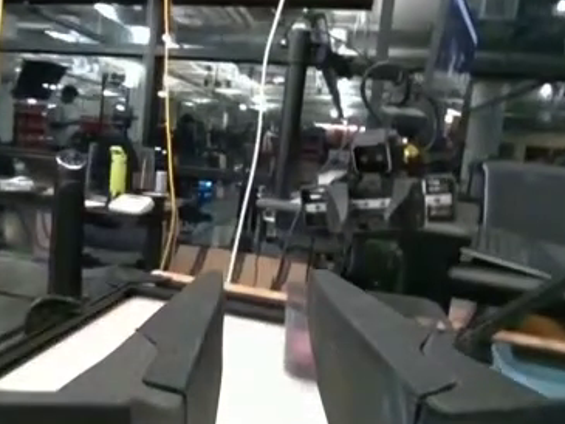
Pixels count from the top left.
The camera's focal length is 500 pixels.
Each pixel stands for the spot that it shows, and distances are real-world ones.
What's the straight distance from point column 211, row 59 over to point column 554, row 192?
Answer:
~2.2 m
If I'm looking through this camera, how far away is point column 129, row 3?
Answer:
~3.1 m
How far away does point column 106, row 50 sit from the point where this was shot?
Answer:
~3.2 m
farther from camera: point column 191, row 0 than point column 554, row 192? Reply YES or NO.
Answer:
YES
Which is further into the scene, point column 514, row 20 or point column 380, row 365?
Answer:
point column 514, row 20
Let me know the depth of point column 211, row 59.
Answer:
~3.2 m
